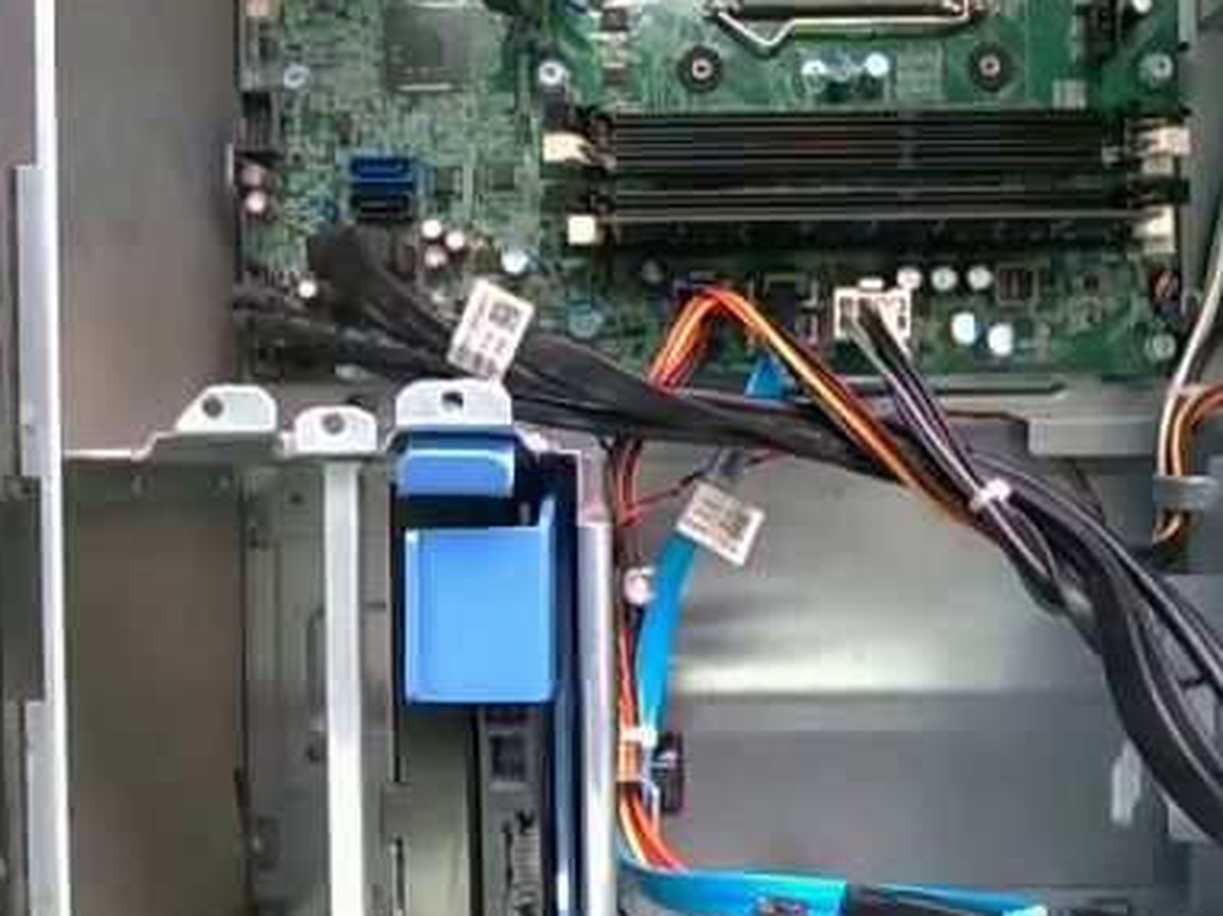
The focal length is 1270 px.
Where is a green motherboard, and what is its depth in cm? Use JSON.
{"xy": [375, 52], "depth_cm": 33.0}
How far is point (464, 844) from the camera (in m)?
0.195
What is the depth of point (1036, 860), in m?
0.349
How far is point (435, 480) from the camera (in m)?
0.186
